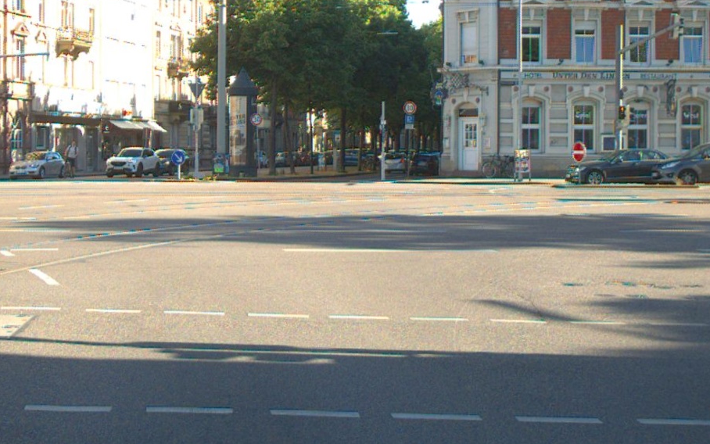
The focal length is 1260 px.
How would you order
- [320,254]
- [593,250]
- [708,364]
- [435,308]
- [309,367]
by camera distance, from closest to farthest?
[309,367], [708,364], [435,308], [320,254], [593,250]

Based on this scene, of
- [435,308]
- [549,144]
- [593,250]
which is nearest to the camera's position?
[435,308]

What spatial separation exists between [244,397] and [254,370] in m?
0.86

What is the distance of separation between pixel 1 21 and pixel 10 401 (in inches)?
2647

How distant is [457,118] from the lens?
60.1 meters

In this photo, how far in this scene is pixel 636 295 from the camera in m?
12.9

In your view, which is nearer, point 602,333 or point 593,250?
point 602,333

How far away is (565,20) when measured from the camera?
193ft

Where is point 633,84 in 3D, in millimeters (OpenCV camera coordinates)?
(12740, -6059, 59226)

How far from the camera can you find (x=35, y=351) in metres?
8.55

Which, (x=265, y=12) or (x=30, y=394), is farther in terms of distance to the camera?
(x=265, y=12)

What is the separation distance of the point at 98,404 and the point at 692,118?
5999 centimetres

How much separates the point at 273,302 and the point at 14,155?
6457 cm

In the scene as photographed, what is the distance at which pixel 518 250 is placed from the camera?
17522 millimetres

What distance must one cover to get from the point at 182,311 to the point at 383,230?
978 cm

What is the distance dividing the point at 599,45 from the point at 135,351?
172ft

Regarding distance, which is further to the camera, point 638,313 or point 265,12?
point 265,12

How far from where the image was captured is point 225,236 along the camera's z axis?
18.7 meters

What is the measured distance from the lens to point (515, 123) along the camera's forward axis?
58.7m

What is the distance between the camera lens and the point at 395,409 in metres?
7.30

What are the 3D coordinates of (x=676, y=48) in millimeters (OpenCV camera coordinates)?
(14713, -7611, 59332)

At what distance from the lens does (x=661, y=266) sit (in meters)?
15.6

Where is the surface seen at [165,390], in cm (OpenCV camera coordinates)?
(-113, 96, 755)
